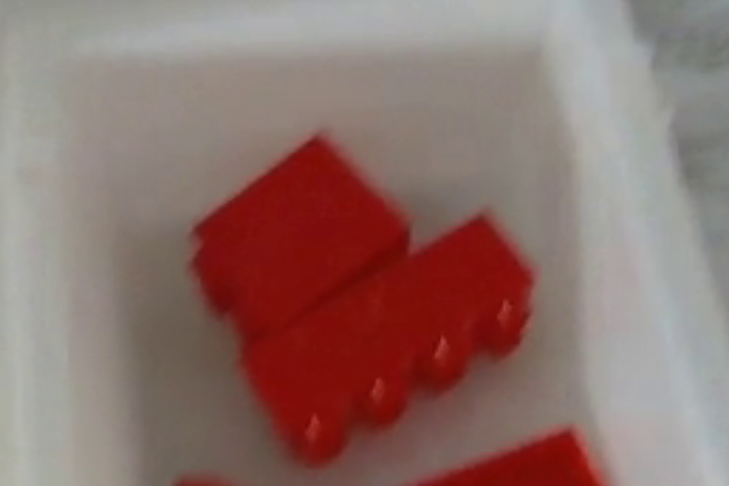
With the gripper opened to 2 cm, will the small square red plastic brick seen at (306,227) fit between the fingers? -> nope
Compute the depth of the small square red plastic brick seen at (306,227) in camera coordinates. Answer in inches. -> 9.7 in
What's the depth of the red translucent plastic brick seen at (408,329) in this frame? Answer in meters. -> 0.236 m
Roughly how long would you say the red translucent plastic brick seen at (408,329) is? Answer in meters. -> 0.063 m
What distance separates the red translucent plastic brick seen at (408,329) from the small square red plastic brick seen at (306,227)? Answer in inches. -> 1.3 in
